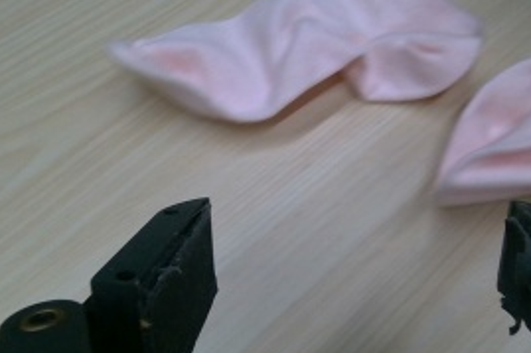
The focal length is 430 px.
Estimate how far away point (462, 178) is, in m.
0.146
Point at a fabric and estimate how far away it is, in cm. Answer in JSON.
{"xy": [301, 42], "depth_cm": 18.6}
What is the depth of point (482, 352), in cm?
14.4
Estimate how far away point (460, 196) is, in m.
0.154
